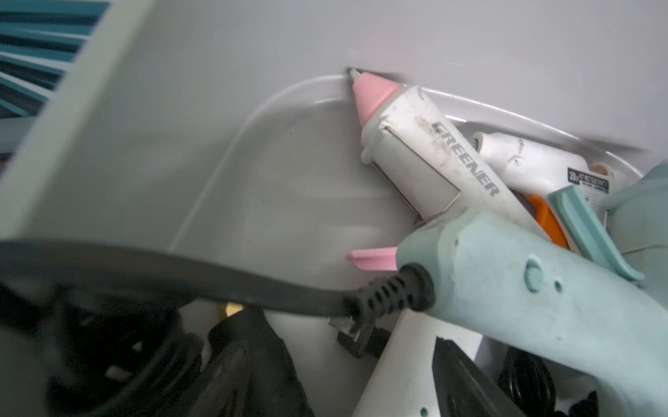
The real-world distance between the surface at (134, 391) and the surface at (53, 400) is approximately 1.7 cm.
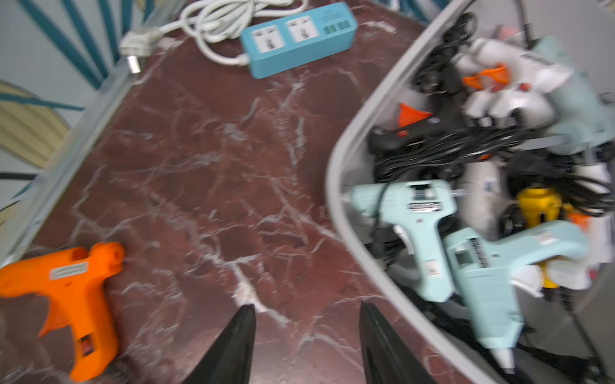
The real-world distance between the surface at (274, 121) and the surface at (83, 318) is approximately 26.7 cm.
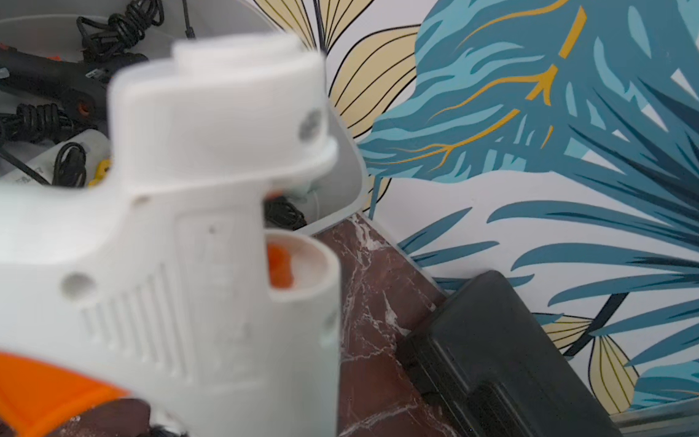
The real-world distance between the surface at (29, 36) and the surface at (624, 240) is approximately 67.0 cm.
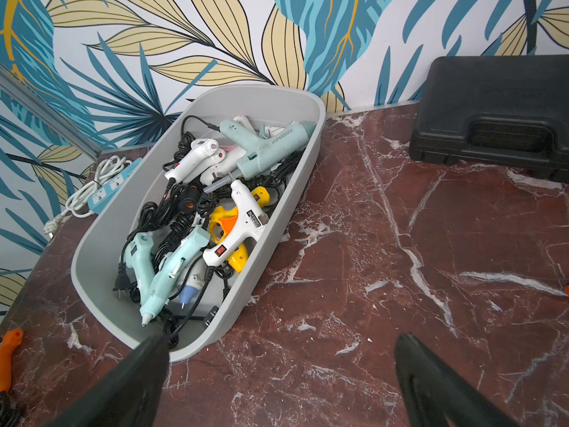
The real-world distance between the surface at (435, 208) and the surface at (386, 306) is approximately 16.3 cm.
